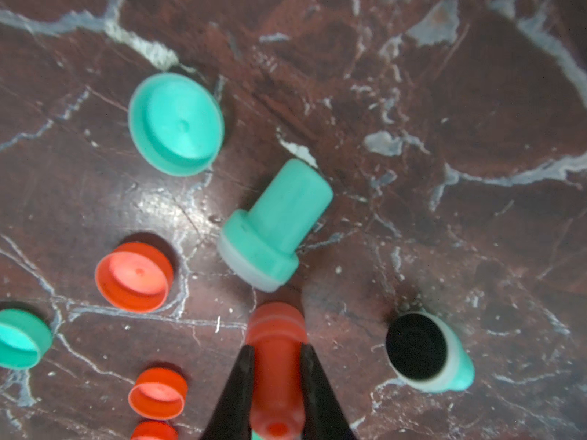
Operator: Estimate how far the small red plastic stamp at (276,328) lies from pixel (281,246) in the physical scene. Measure in centimeters. Roughly is fine. Reply in plain English.
Robot: approx 3 cm
Operator: Say how far pixel (397,266) is from pixel (464,55). Measure in centimeters. Roughly is fine. Reply in plain English.
Robot: About 7 cm, straight-line.
Operator: Which is closer to the camera if you compare pixel (111,71) and the small red plastic stamp at (276,328)? Reply in plain English.
Robot: It looks like pixel (111,71) is nearer.
